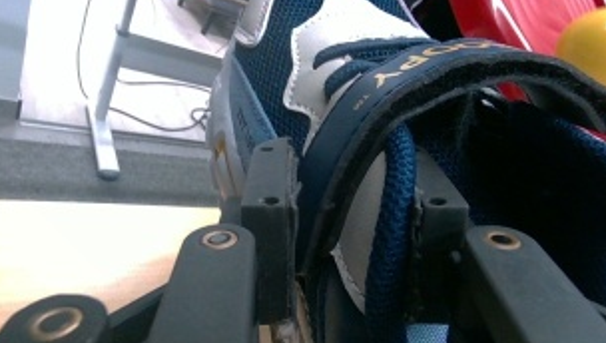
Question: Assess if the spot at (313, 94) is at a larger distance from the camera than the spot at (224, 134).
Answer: Nope.

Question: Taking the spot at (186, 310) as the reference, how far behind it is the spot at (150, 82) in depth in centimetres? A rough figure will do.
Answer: 218cm.

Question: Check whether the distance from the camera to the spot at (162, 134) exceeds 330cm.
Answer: Nope.

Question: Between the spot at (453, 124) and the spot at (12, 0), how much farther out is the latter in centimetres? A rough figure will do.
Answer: 120cm.

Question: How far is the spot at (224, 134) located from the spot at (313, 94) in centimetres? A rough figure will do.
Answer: 5cm.

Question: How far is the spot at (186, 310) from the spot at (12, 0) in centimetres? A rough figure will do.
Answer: 162cm.

